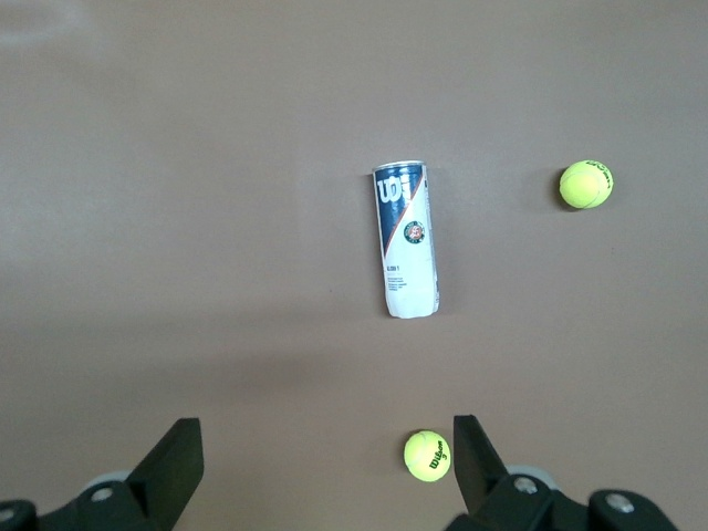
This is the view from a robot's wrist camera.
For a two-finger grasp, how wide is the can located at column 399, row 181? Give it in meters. Probably around 0.069 meters.
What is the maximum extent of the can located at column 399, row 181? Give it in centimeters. Around 20.9 centimeters, longest side.
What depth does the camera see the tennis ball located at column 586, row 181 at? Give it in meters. The camera is 0.578 meters from the tennis ball located at column 586, row 181.
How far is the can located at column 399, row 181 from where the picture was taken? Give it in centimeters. 56.5 centimeters or so.
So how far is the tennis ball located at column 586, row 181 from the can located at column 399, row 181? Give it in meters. roughly 0.257 meters
